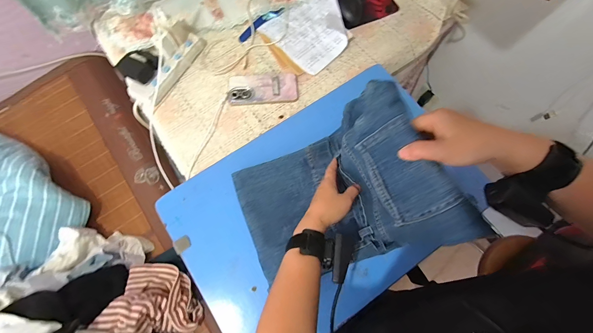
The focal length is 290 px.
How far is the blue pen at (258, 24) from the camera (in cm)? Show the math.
Edge pixels: (238, 41), (283, 7)
Real span parallel to the image plane ≈ 14.5 cm
Apparent span = √((283 − 238)² + (41 − 7)²) = 56 px
Depth = focal length × real span / apparent span = 290 × 14.5 / 56 = 75.1 cm
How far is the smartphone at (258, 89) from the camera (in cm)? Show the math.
Edge pixels: (228, 92), (298, 87)
Real span parallel to the image plane ≈ 16.8 cm
Apparent span = √((298 − 228)² + (92 − 87)²) = 70 px
Depth = focal length × real span / apparent span = 290 × 16.8 / 70 = 69.6 cm
